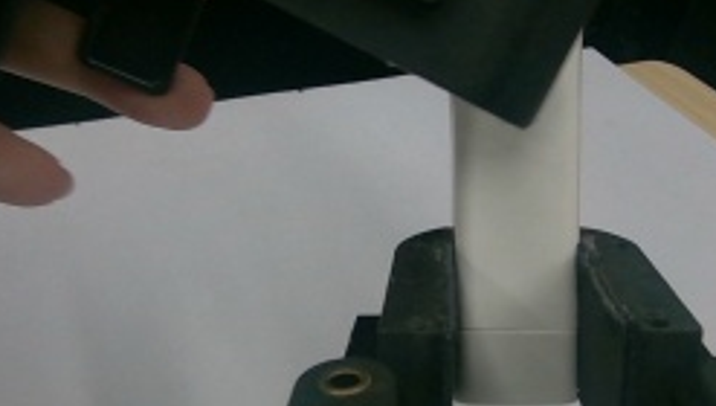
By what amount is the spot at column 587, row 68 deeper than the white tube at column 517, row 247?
15.0 inches farther.
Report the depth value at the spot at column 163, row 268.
It's about 11.5 inches away.
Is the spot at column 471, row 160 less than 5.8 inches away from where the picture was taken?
Yes.
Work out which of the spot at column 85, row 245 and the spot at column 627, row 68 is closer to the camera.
It's the spot at column 85, row 245.
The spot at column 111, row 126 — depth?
It's 14.9 inches away.
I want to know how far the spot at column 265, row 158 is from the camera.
That's 14.2 inches.
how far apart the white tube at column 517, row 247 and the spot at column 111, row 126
Roughly 13.1 inches.
